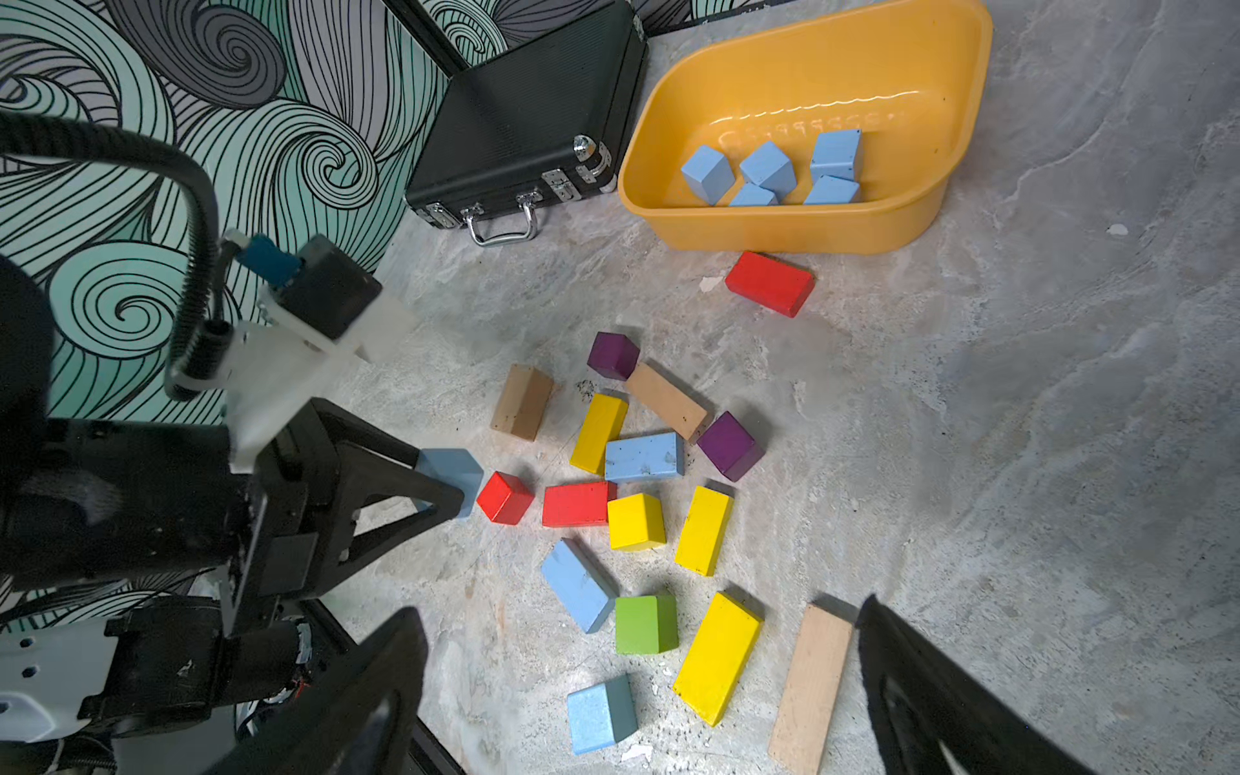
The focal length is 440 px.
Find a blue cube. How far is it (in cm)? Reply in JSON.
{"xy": [600, 706], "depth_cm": 26.6}
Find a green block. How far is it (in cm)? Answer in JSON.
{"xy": [643, 615], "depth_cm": 27.2}
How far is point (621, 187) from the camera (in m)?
0.366
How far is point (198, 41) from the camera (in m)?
0.530
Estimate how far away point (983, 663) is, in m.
0.217
